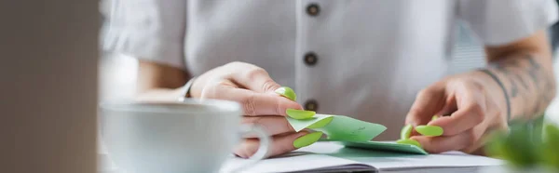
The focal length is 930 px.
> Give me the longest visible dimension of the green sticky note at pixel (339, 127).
Roughly 7 cm at its longest.
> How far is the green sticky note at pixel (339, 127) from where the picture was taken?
That's 70 cm.
